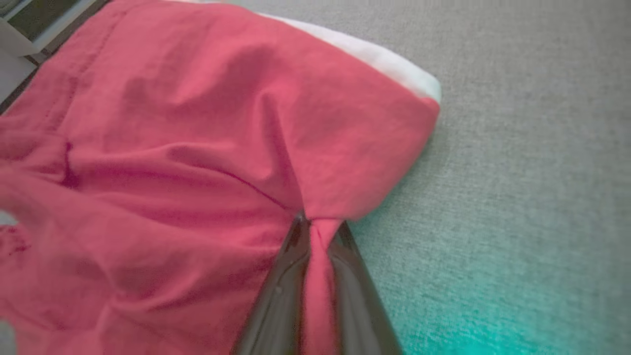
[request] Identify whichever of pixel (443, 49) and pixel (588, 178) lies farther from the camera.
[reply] Farther: pixel (443, 49)
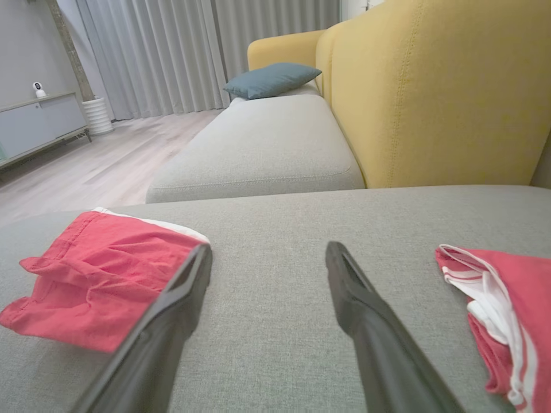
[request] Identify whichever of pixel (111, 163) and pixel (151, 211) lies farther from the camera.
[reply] Farther: pixel (111, 163)
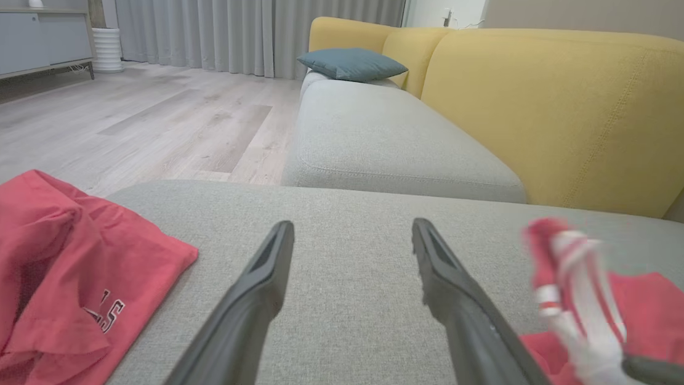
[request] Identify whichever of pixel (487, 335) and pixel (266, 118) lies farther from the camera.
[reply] Farther: pixel (266, 118)
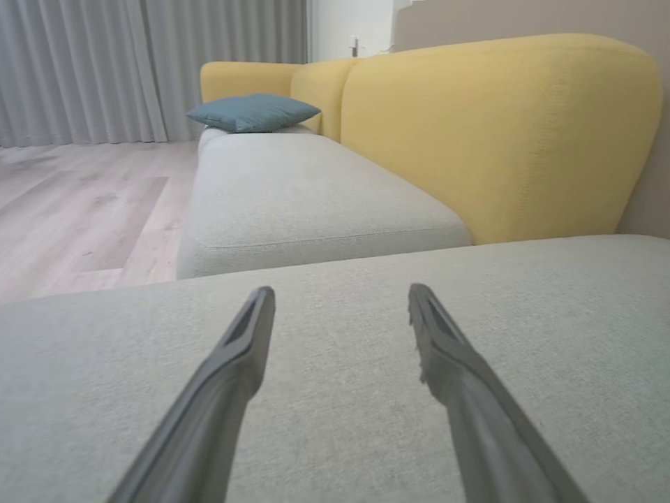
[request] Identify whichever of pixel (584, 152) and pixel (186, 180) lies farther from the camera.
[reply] Farther: pixel (186, 180)
